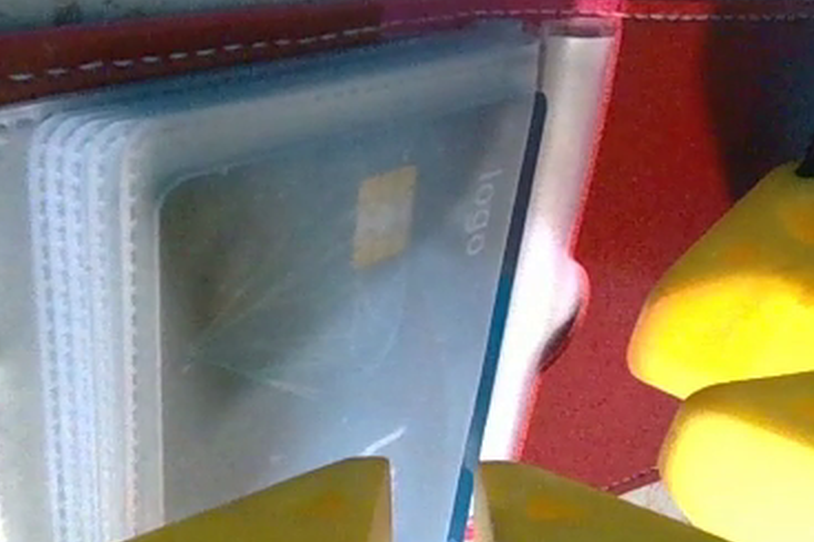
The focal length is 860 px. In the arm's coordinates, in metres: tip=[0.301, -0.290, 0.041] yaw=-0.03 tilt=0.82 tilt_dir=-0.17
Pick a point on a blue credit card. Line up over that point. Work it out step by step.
Blue credit card: at (310, 301)
Where the gripper would land: (326, 420)
Offset right in the picture: about 0.000 m
Offset up in the picture: about 0.018 m
Picture right, in the arm's axes = (cos(yaw), sin(yaw)) = (cos(-0.03), sin(-0.03)) = (1.000, -0.030)
Picture up, in the arm's axes = (-sin(yaw), cos(yaw)) = (0.030, 1.000)
Move = offset right * picture right + offset up * picture up = 0.000 * (1.000, -0.030) + 0.018 * (0.030, 1.000) = (0.001, 0.018) m
Target = tip + move = (0.301, -0.290) + (0.001, 0.018) = (0.302, -0.272) m
Distance to move = sqrt(0.001^2 + 0.018^2) = 0.018 m
Already lined up (within 0.02 m)? 0.018 < 0.02, so yes
